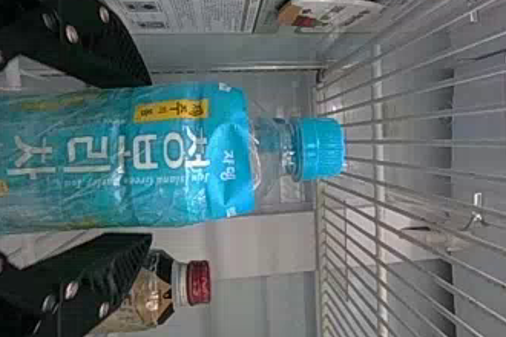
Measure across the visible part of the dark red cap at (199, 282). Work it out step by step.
Real span: about 3.6 cm
Opposite edges: (199, 261), (199, 304)
Apparent span = 304 - 261 = 43 px
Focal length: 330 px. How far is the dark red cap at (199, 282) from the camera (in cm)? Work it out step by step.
Depth = focal length * real span / apparent span = 330 * 3.6 / 43 = 27.6 cm
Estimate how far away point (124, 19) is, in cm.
24.1
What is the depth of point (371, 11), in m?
0.234
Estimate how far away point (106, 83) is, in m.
0.153
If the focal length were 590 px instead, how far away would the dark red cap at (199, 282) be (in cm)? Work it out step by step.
Depth = focal length * real span / apparent span = 590 * 3.6 / 43 = 49.4 cm
